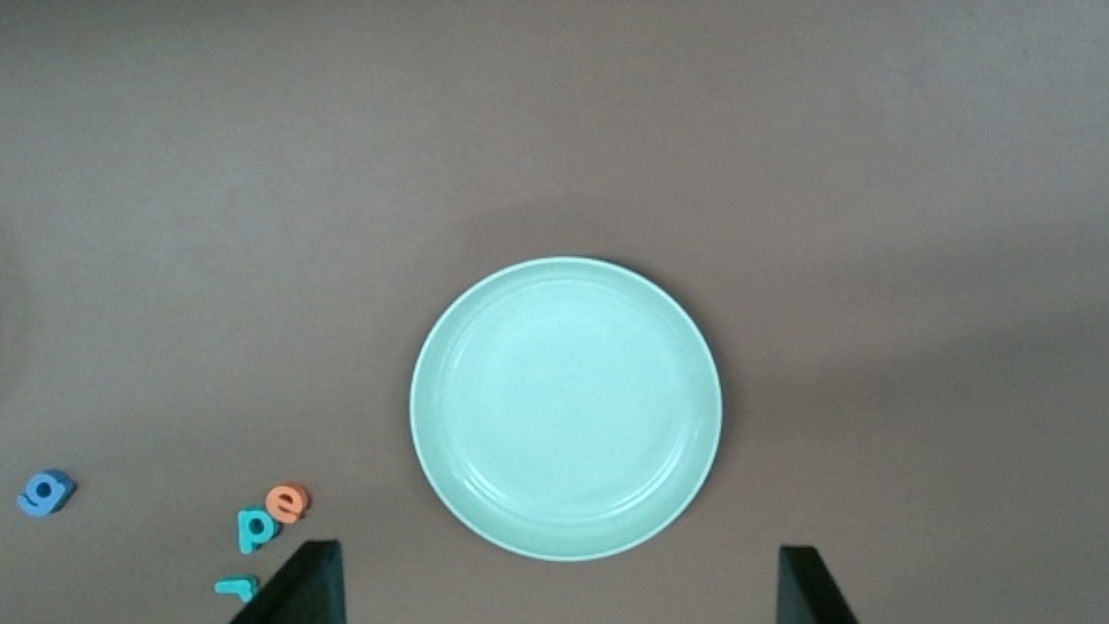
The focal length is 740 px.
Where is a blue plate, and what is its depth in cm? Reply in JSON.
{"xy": [566, 395], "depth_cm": 49.1}
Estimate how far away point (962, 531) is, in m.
0.503
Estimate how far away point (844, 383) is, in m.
0.492
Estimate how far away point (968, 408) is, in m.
0.493
